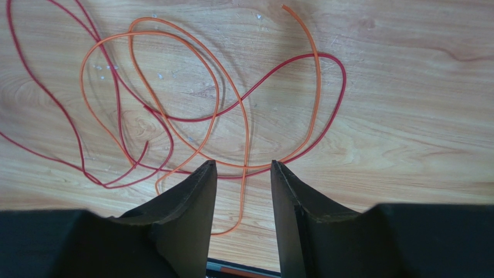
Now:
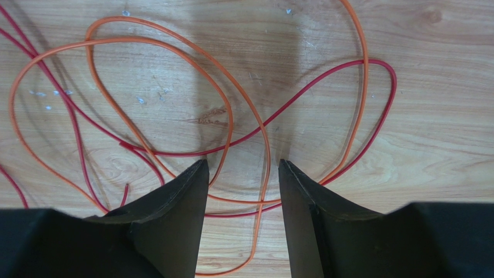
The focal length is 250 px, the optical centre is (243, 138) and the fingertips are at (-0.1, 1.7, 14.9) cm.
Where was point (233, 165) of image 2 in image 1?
[223, 132]
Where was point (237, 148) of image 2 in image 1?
[226, 119]
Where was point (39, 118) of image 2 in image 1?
[96, 85]
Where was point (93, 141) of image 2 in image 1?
[128, 104]
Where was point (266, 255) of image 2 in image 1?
[252, 222]
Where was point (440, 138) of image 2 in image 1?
[393, 126]
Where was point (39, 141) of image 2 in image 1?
[94, 102]
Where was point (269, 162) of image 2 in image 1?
[249, 133]
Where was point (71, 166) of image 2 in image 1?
[112, 123]
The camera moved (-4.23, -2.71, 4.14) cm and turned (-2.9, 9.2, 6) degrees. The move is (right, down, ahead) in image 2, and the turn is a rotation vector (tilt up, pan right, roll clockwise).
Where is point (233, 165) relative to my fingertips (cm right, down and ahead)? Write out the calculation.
In image 1: (223, 132)
Lens distortion: small
Without the rotation = (223, 132) rotated by (2.9, -9.2, -6) degrees = (180, 123)
Shift in x = 180 − 233 = -53 px
Pixels from centre = 180 − 243 = -63 px
Depth = (focal length × move right − pixels from centre × move ahead) ÷ shift = (250 × (-4.23) − (-63) × 4.14) ÷ (-53) = (-1057.5 − (-260.82)) ÷ (-53) = -796.68 ÷ (-53) = 15.0 cm
Right of the camera = (x − centre x) × depth ÷ focal length = (233 − 243) × 15.0 ÷ 250 = -0.6 cm
Down from the camera = (y − centre y) × depth ÷ focal length = (165 − 138) × 15.0 ÷ 250 = 1.6 cm
From the fingertips = (right, down, depth) − fingertips = (-0.6, 1.6, 15.0) − (-0.1, 1.7, 14.9) = (-0.5, -0.1, 0.1) cm
Is that point where the fingertips would close? yes
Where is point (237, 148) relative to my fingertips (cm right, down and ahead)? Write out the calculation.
In image 1: (226, 119)
Lens distortion: small
Without the rotation = (226, 119) rotated by (2.9, -9.2, -6) degrees = (182, 110)
Shift in x = 182 − 237 = -55 px
Pixels from centre = 182 − 243 = -61 px
Depth = (focal length × move right − pixels from centre × move ahead) ÷ shift = (250 × (-4.23) − (-61) × 4.14) ÷ (-55) = (-1057.5 − (-252.54)) ÷ (-55) = -804.96 ÷ (-55) = 14.6 cm
Right of the camera = (x − centre x) × depth ÷ focal length = (237 − 243) × 14.6 ÷ 250 = -0.4 cm
Down from the camera = (y − centre y) × depth ÷ focal length = (148 − 138) × 14.6 ÷ 250 = 0.6 cm
From the fingertips = (right, down, depth) − fingertips = (-0.4, 0.6, 14.6) − (-0.1, 1.7, 14.9) = (-0.3, -1.1, -0.3) cm
Is that point where the fingertips would close? maybe
